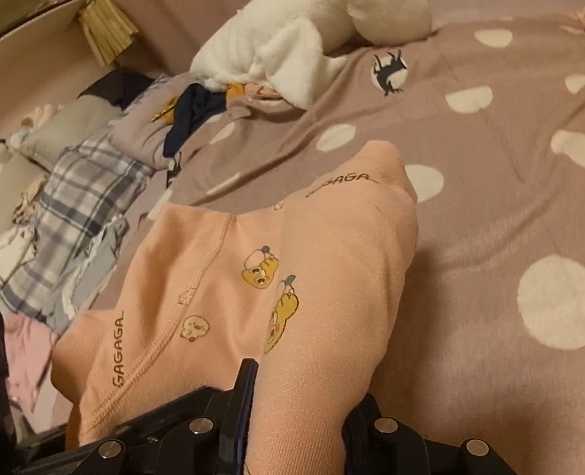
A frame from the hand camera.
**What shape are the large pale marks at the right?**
round

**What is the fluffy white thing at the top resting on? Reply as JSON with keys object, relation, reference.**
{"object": "fluffy white thing", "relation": "on", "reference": "brown cloth"}

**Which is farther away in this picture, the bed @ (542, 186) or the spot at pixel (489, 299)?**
the bed @ (542, 186)

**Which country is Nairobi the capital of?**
Kenya

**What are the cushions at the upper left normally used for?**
resting or leaning on

